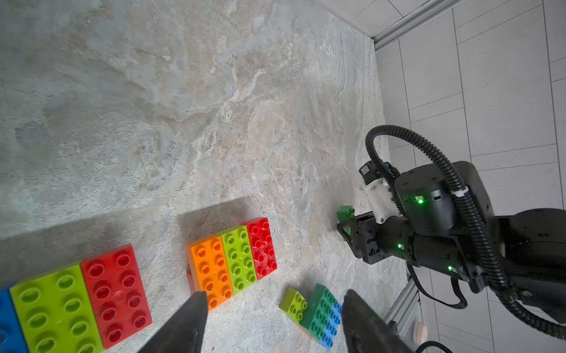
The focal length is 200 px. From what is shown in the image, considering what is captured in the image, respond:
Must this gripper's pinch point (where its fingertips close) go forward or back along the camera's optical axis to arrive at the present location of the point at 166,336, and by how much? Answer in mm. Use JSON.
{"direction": "back", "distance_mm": 31}

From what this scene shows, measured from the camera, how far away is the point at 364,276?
0.447 meters

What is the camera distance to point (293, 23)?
1.188ft

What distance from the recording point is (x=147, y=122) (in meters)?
0.203

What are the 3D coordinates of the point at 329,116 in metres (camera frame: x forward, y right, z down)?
(0.412, 0.113, -0.134)

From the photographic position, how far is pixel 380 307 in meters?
0.488

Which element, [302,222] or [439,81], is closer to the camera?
[302,222]

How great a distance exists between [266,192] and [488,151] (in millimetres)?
612

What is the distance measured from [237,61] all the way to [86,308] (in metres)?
0.292

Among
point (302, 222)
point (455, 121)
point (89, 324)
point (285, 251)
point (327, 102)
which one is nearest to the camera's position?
point (89, 324)

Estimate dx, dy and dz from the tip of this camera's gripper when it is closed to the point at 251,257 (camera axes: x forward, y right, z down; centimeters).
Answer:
(13.1, -2.7, 2.7)

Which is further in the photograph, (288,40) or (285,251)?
(288,40)

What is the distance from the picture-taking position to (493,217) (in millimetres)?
209

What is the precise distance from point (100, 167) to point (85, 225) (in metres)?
0.048

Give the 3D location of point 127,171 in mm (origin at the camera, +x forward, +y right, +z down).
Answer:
(189, -141, -12)

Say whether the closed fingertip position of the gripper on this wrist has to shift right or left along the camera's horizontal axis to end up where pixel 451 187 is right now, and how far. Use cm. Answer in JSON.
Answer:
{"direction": "right", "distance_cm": 17.4}

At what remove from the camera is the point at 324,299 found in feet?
0.998

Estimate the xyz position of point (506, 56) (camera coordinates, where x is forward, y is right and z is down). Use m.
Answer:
(0.461, 0.538, -0.280)

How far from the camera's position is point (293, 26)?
0.361 m

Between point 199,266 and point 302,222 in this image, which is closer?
point 199,266

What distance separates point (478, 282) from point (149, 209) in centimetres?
34.9

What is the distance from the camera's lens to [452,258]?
0.230 metres

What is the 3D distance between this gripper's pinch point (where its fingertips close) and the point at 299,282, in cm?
24.9

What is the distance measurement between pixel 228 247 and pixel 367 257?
229 millimetres

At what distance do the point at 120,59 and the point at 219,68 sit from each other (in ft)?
0.348

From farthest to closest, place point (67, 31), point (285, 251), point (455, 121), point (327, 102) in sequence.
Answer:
point (455, 121) → point (327, 102) → point (285, 251) → point (67, 31)

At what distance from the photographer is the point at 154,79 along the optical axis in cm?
21.1
